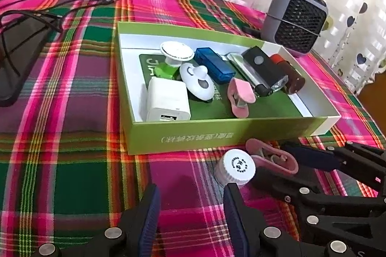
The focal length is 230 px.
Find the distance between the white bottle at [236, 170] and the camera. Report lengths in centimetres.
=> 15.5
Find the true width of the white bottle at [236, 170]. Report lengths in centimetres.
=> 3.0
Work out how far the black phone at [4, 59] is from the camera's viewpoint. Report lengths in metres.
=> 0.166
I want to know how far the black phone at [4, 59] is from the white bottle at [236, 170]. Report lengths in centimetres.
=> 24.7
